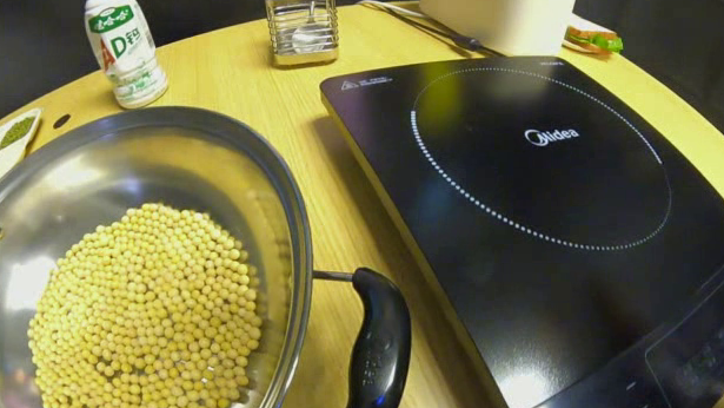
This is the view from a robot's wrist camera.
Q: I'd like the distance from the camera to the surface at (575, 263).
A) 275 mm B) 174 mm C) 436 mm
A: B
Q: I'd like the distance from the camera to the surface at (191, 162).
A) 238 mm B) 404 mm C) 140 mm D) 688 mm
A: A
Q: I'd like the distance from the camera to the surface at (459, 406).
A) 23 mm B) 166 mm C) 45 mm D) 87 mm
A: B
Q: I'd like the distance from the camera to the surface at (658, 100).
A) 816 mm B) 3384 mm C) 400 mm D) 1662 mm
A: C
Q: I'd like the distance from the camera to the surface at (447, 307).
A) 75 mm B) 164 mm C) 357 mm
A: B
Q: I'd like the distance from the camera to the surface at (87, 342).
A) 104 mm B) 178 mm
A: B
